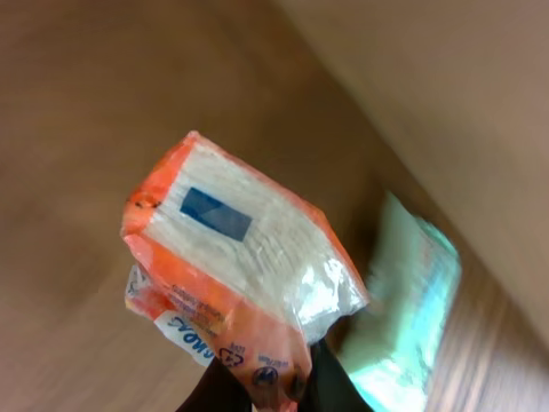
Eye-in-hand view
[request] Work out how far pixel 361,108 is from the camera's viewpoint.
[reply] about 252 mm
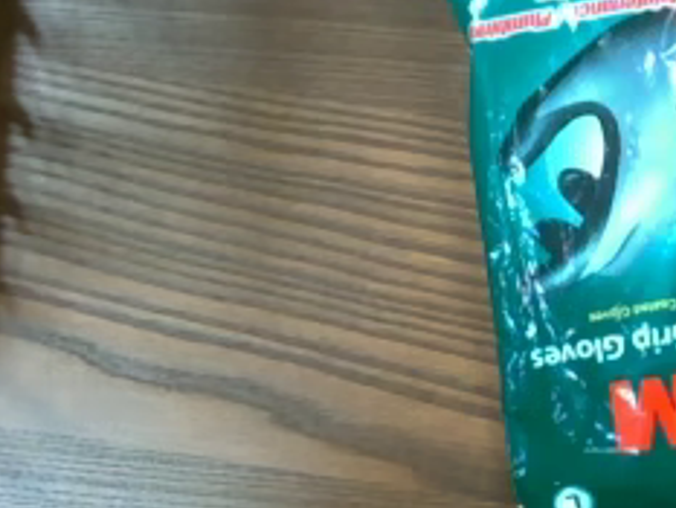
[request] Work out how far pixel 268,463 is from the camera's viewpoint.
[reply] about 389 mm
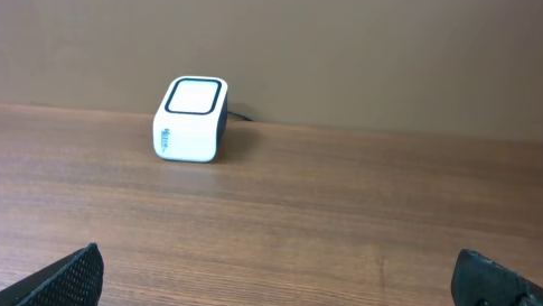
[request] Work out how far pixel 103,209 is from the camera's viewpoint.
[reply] about 417 mm
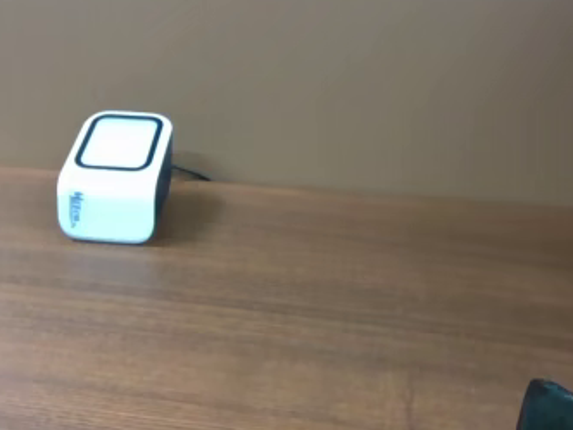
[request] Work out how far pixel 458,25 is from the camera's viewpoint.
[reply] about 547 mm
